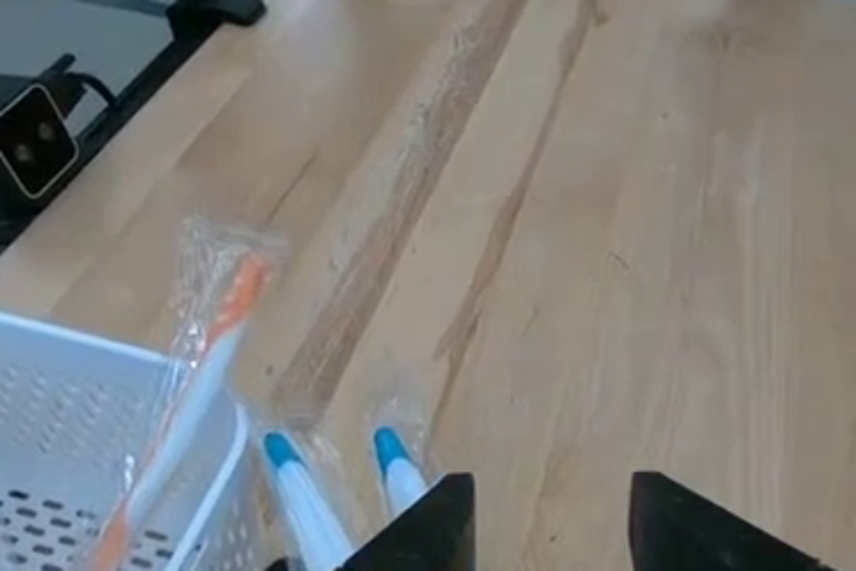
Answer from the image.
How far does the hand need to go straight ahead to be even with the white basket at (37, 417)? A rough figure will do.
13 cm

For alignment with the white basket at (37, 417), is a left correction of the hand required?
yes

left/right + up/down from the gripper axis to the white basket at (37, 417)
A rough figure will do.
16 cm left, 5 cm down

